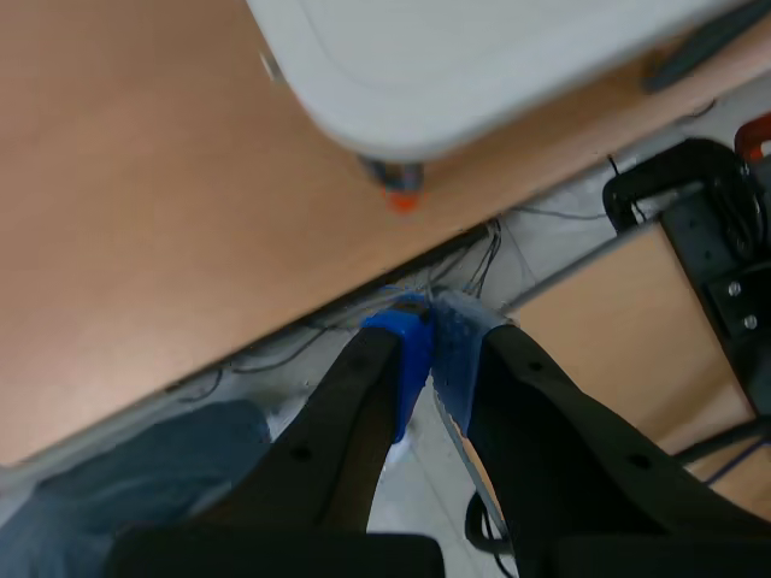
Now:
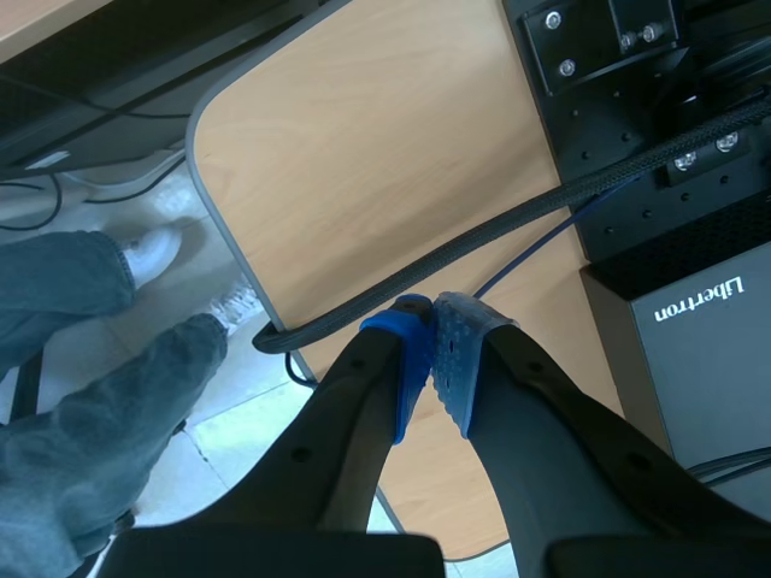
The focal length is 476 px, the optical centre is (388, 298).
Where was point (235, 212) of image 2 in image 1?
hidden
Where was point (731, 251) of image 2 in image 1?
out of view
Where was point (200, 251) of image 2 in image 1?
hidden
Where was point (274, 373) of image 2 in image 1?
hidden
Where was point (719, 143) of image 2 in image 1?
out of view
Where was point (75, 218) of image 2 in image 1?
[223, 386]
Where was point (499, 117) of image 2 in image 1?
[689, 355]
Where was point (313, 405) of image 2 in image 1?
on the gripper
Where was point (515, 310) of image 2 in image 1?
hidden
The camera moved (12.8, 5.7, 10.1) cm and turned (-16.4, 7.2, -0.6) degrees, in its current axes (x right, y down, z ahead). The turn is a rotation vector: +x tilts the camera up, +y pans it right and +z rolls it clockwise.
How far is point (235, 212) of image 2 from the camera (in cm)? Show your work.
Same point in image 1: hidden, so can't triangulate
Depth by eye: about 34.2 cm
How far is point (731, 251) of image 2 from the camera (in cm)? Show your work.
Same point in image 1: out of view, so can't triangulate
Depth by eye: about 29.5 cm
